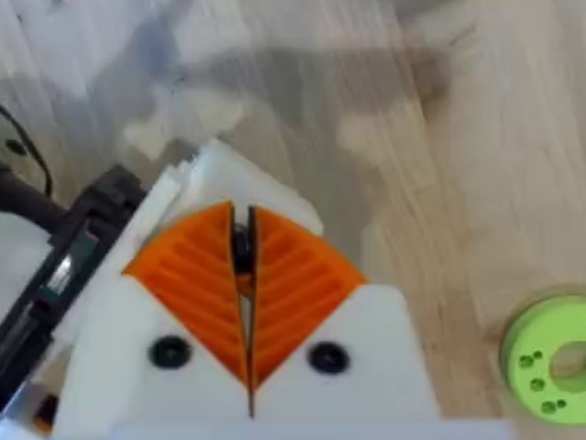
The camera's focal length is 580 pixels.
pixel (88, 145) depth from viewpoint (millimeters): 370
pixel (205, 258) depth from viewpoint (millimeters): 159
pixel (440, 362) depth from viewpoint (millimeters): 420
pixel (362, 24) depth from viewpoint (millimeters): 363
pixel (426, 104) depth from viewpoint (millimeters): 377
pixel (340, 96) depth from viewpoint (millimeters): 372
